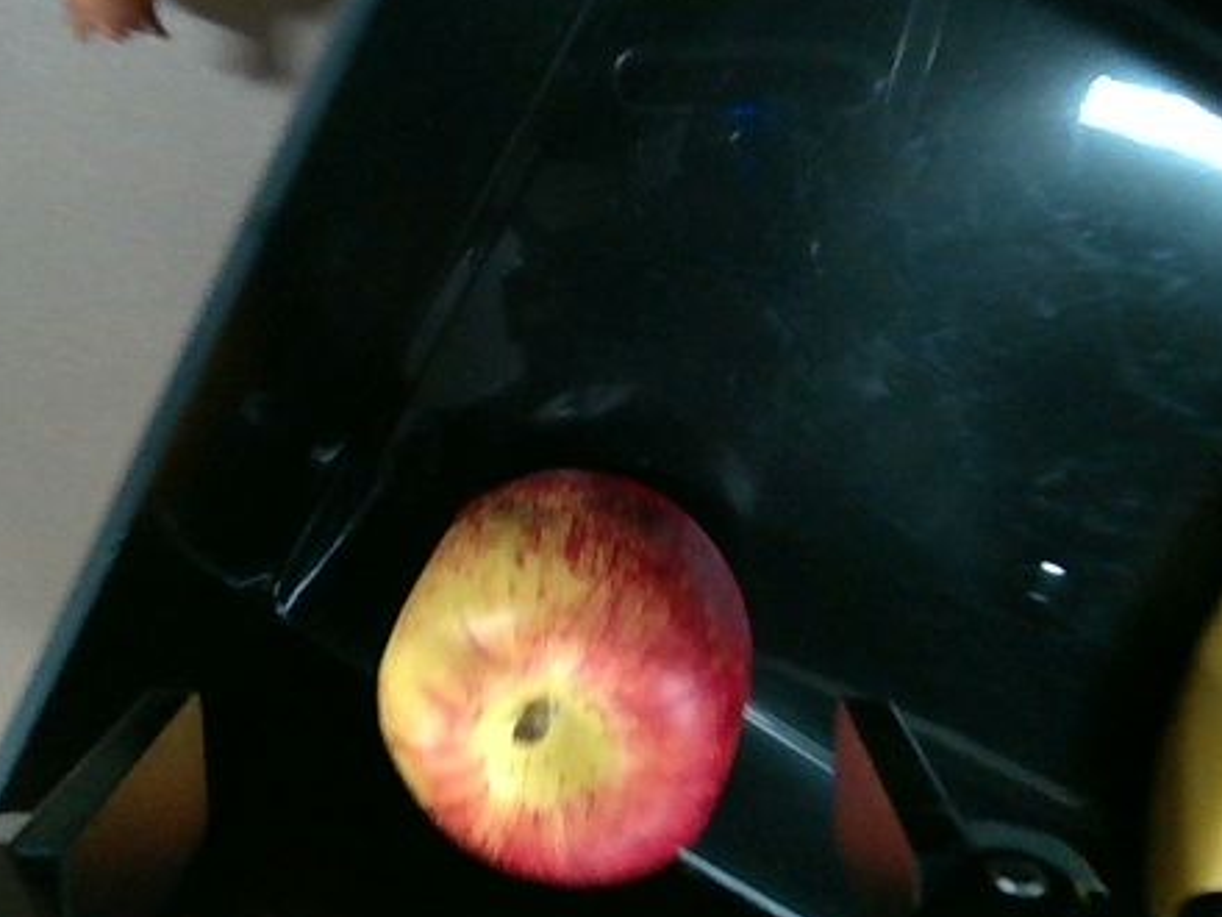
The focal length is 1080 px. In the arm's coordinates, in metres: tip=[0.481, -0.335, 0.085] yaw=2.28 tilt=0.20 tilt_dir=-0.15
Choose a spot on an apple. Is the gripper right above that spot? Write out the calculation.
Apple: pixel (567, 648)
Spot straight below the gripper: (546, 680)
Offset right in the picture ≈ 0.005 m
Offset up in the picture ≈ 0.005 m
Picture right, in the arm's axes = (cos(yaw), sin(yaw)) = (cos(2.28), sin(2.28)) = (-0.651, 0.759)
Picture up, in the arm's axes = (-sin(yaw), cos(yaw)) = (-0.759, -0.651)
Move = offset right × picture right + offset up × picture up = 0.005 × (-0.651, 0.759) + 0.005 × (-0.759, -0.651) = (-0.007, 0.001) m
Target = tip + move = (0.481, -0.335) + (-0.007, 0.001) = (0.474, -0.334) m
Length of the move = √((-0.007)² + 0.001²) = 0.007 m
Lined up (within 0.02 m)? 0.007 < 0.02, so yes
